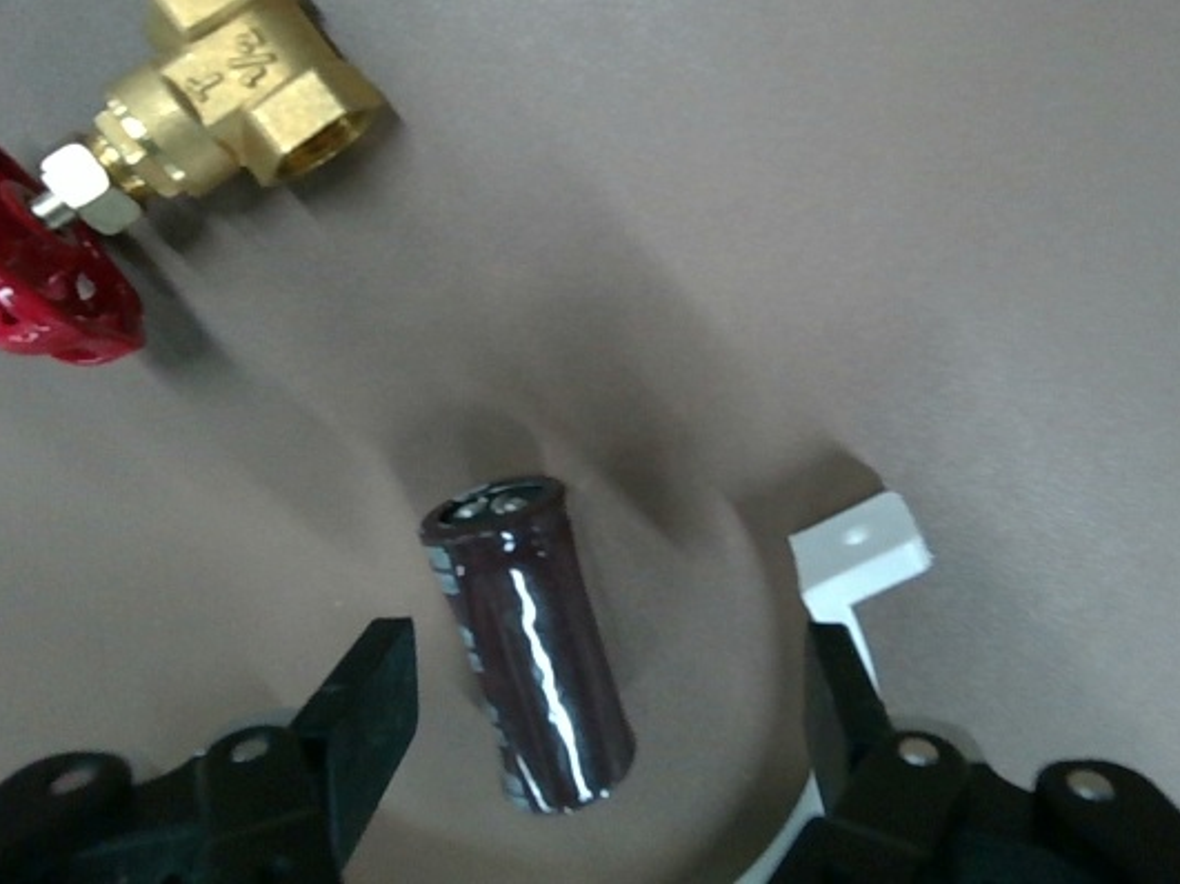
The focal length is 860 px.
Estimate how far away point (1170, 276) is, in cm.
17.7
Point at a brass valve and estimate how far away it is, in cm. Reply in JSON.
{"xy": [247, 74], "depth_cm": 14.2}
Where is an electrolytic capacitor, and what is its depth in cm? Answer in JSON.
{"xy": [527, 640], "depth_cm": 16.0}
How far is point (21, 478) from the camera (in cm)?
18.1
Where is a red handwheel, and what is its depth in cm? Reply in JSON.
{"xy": [34, 263], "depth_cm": 13.9}
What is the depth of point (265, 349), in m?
0.176
